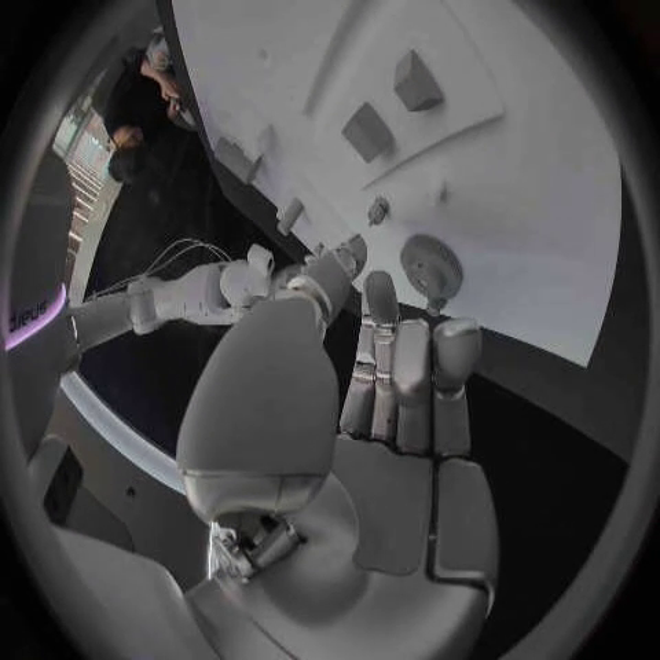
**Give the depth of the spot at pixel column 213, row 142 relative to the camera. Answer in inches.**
8.5 in

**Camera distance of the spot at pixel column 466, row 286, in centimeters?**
12.9 cm

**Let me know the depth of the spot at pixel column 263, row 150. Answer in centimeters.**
16.0 cm

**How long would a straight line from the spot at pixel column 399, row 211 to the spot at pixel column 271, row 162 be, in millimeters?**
160 mm

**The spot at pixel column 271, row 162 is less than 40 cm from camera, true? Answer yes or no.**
yes

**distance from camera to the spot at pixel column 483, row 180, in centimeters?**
6.2 cm

